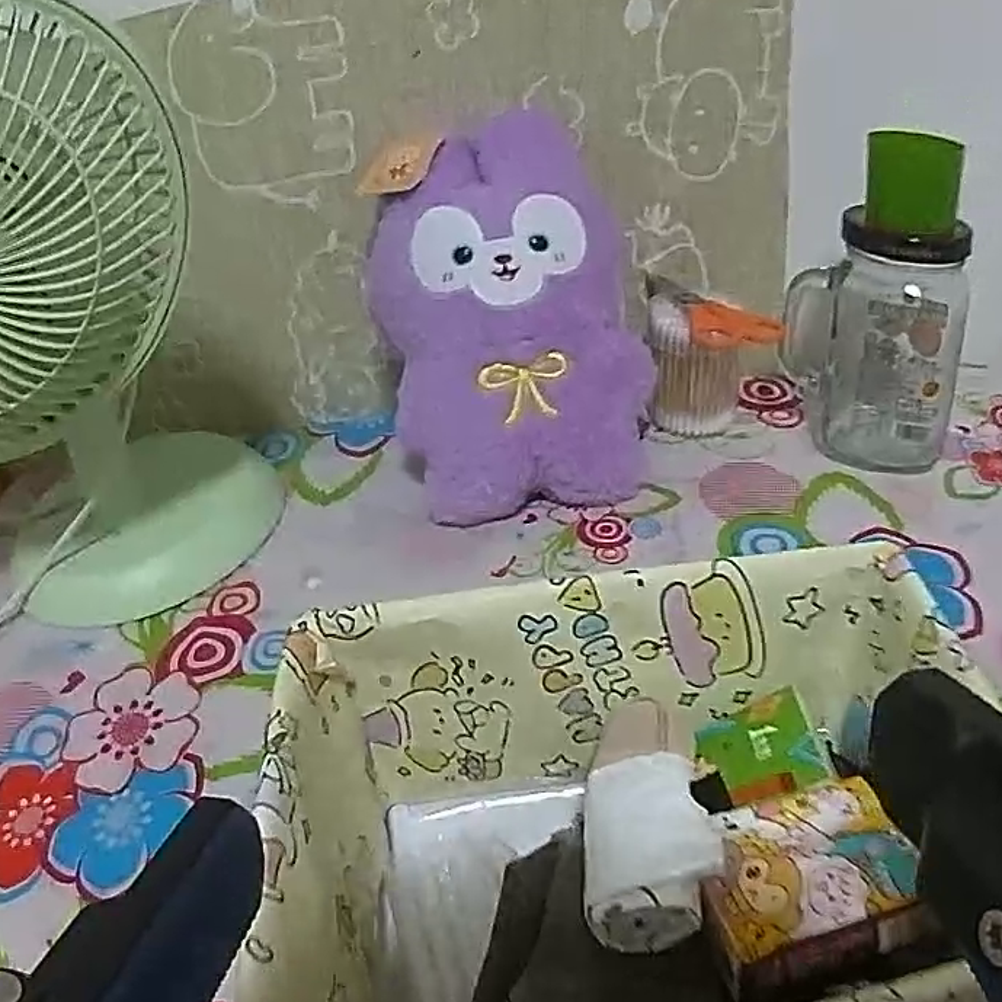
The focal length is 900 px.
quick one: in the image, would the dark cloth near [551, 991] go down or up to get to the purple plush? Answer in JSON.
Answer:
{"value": "up"}
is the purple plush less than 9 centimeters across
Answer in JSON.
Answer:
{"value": false}
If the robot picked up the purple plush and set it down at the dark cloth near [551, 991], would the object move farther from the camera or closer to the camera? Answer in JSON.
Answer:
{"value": "closer"}
